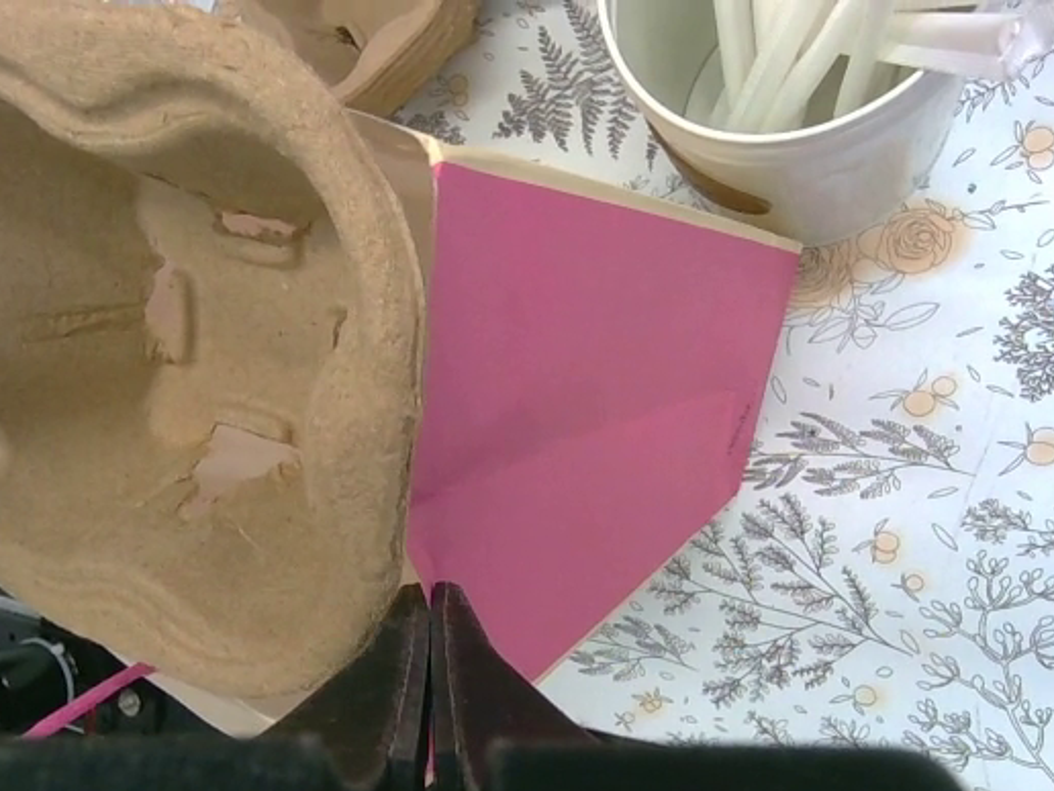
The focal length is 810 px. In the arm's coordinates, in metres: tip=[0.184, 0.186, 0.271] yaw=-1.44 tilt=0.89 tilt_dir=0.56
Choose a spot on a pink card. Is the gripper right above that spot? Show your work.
Pink card: at (605, 332)
Going straight down, the gripper lands at: (432, 602)
Gap right in the image ≈ 0.017 m
Gap up in the image ≈ 0.053 m
Image right, in the arm's axes = (cos(yaw), sin(yaw)) = (cos(-1.44), sin(-1.44)) = (0.130, -0.991)
Image up, in the arm's axes = (-sin(yaw), cos(yaw)) = (0.991, 0.130)
Move = gap right × image right + gap up × image up = 0.017 × (0.130, -0.991) + 0.053 × (0.991, 0.130) = (0.055, -0.010) m
Target = tip + move = (0.184, 0.186) + (0.055, -0.010) = (0.239, 0.176) m
Length of the move = √(0.055² + (-0.010)²) = 0.056 m
Lined up (within 0.02 m)? 0.056 ≥ 0.02, so no
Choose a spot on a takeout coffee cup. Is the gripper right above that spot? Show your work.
Takeout coffee cup: at (813, 184)
Going straight down, the gripper lands at: (432, 602)
Gap right in the image ≈ 0.054 m
Gap up in the image ≈ 0.109 m
Image right, in the arm's axes = (cos(yaw), sin(yaw)) = (cos(-1.44), sin(-1.44)) = (0.130, -0.991)
Image up, in the arm's axes = (-sin(yaw), cos(yaw)) = (0.991, 0.130)
Move = gap right × image right + gap up × image up = 0.054 × (0.130, -0.991) + 0.109 × (0.991, 0.130) = (0.115, -0.039) m
Target = tip + move = (0.184, 0.186) + (0.115, -0.039) = (0.299, 0.147) m
Length of the move = √(0.115² + (-0.039)²) = 0.121 m
Lined up (within 0.02 m)? 0.121 ≥ 0.02, so no
